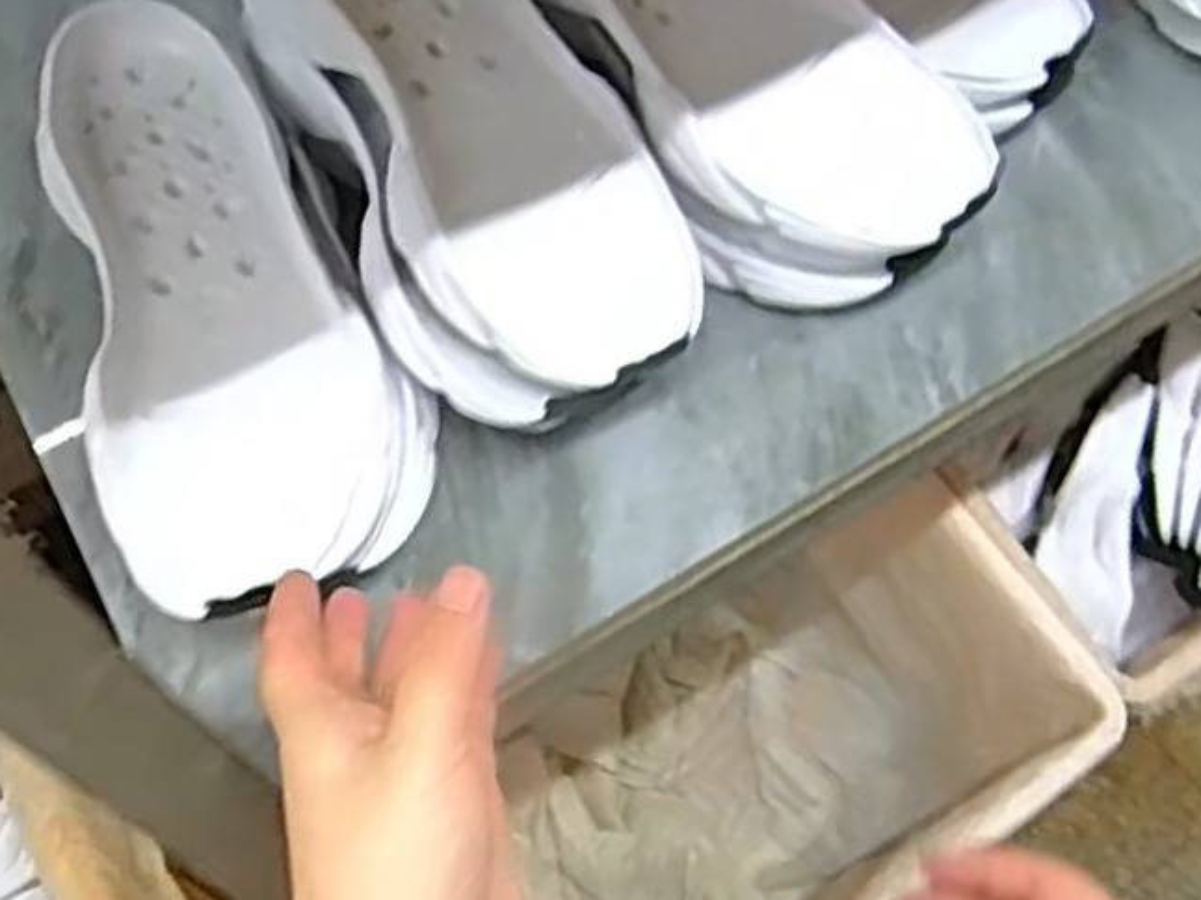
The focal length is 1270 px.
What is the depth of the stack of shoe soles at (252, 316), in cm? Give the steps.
Edge pixels: (147, 0), (318, 580)
Physical size ≈ 24.0 cm
Size in pixels = √((318 − 147)² + (580 − 0)²) = 605 px
Depth = focal length × physical size / size in pixels = 1270 × 24.0 / 605 = 50.4 cm
